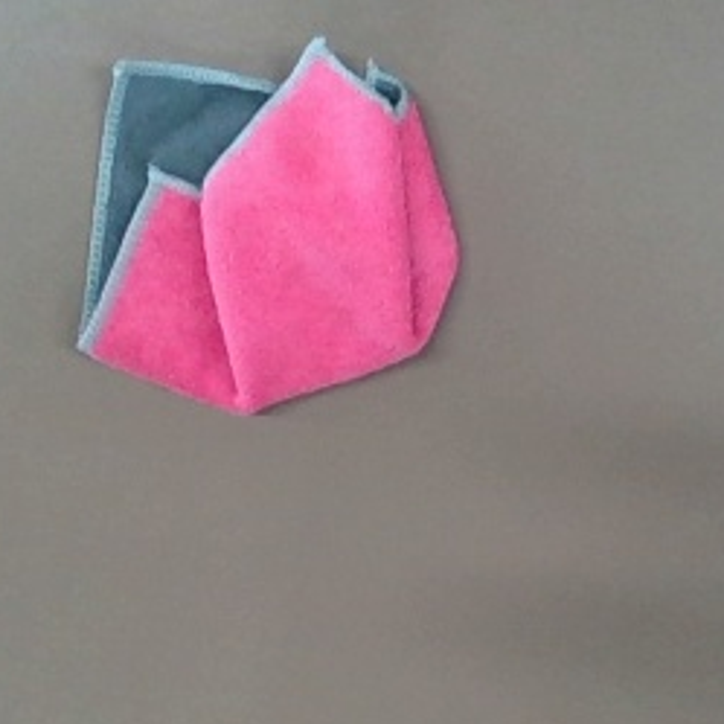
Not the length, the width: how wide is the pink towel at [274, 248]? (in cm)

16.5

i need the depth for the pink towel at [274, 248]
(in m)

0.500

